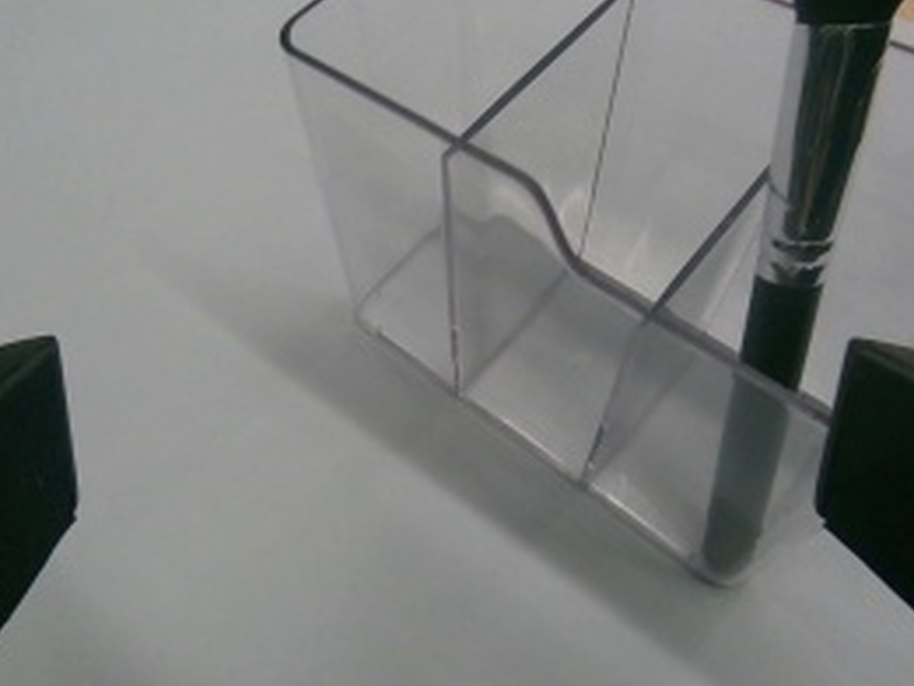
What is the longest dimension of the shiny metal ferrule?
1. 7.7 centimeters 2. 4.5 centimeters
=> 2.
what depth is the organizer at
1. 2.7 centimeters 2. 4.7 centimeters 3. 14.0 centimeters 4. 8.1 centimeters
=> 3.
